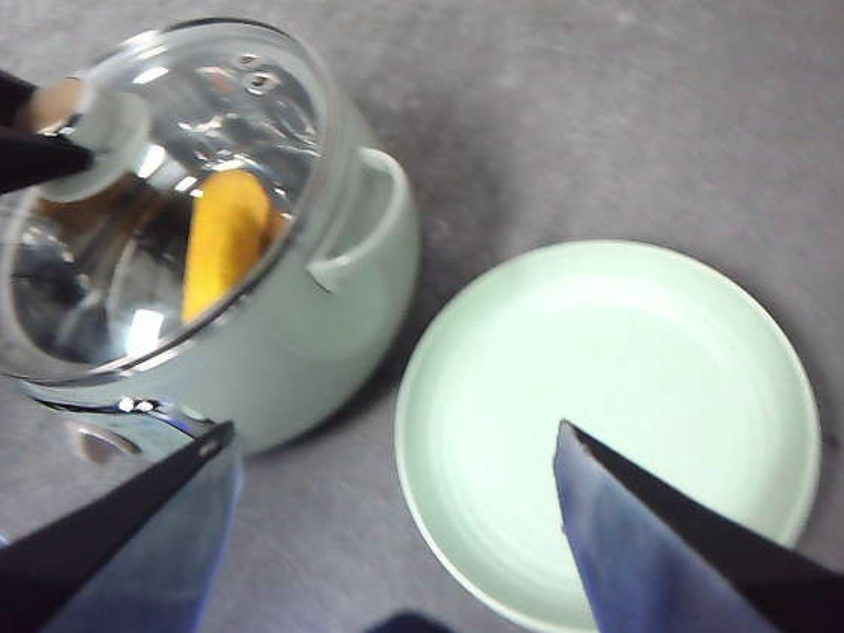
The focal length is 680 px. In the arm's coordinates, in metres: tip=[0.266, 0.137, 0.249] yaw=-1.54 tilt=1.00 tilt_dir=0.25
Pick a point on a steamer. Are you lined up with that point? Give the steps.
Steamer: at (343, 311)
Going straight down, the gripper lands at: (551, 623)
Gap right in the picture ≈ -0.082 m
Gap up in the picture ≈ 0.143 m
Picture right, in the arm's axes = (cos(yaw), sin(yaw)) = (cos(-1.54), sin(-1.54)) = (0.031, -1.000)
Picture up, in the arm's axes = (-sin(yaw), cos(yaw)) = (1.000, 0.031)
Move = gap right * picture right + gap up * picture up = -0.082 * (0.031, -1.000) + 0.143 * (1.000, 0.031) = (0.140, 0.086) m
Goal = tip + move = (0.266, 0.137) + (0.140, 0.086) = (0.406, 0.223) m
Length of the move = sqrt(0.140^2 + 0.086^2) = 0.164 m
Lined up (within 0.02 m)? 0.164 >= 0.02, so no
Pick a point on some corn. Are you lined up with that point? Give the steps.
Corn: at (228, 241)
Going straight down, the gripper lands at: (551, 623)
Gap right in the picture ≈ -0.159 m
Gap up in the picture ≈ 0.207 m
Picture right, in the arm's axes = (cos(yaw), sin(yaw)) = (cos(-1.54), sin(-1.54)) = (0.031, -1.000)
Picture up, in the arm's axes = (-sin(yaw), cos(yaw)) = (1.000, 0.031)
Move = gap right * picture right + gap up * picture up = -0.159 * (0.031, -1.000) + 0.207 * (1.000, 0.031) = (0.202, 0.165) m
Goal = tip + move = (0.266, 0.137) + (0.202, 0.165) = (0.468, 0.302) m
Length of the move = sqrt(0.202^2 + 0.165^2) = 0.261 m
Lined up (within 0.02 m)? 0.261 >= 0.02, so no
